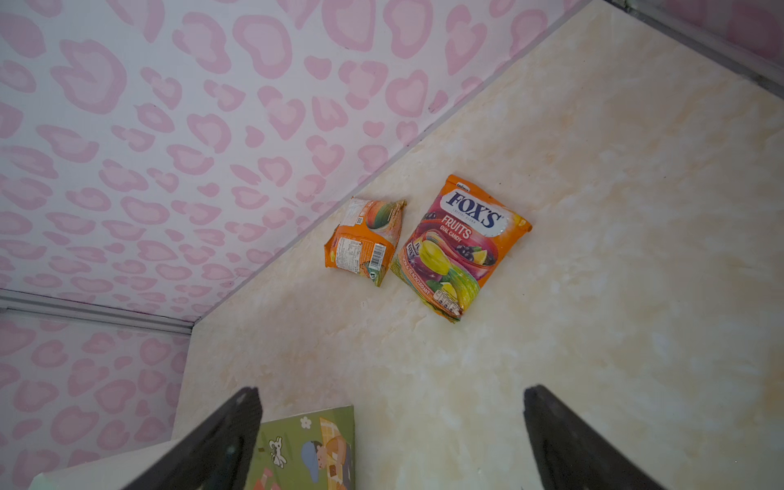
What does the orange snack packet located at column 464, row 237 measure across? Reply in plain English.
Best guess: 11.4 centimetres.
Depth of the orange snack packet located at column 464, row 237 from the viewer? Reply in plain English.
Roughly 32.7 centimetres from the viewpoint.
